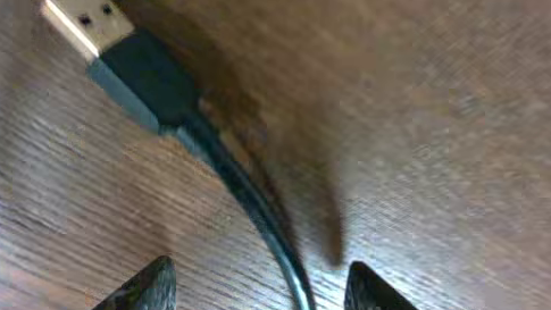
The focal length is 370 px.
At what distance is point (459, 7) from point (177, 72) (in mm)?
70

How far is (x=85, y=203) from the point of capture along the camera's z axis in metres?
0.097

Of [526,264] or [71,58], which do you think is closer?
[71,58]

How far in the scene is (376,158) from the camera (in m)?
0.101

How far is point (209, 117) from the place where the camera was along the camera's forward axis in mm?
93

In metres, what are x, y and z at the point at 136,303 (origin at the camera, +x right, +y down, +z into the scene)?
(-0.027, 0.029, 0.070)

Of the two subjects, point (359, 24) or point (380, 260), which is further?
point (380, 260)

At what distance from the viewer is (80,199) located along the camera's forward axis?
0.317ft

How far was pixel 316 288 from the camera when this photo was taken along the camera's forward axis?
0.113m

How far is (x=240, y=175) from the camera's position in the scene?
89 mm

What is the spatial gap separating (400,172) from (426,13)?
1.64 inches

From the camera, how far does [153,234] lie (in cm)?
10.2

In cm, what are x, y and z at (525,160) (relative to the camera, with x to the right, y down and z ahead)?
(7.1, 0.2, 10.6)

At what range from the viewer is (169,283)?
0.098 metres

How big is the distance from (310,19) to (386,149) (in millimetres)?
40

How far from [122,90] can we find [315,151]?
0.050m

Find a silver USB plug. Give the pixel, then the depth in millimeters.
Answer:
[85,17], 72 millimeters

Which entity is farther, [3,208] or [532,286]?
[532,286]
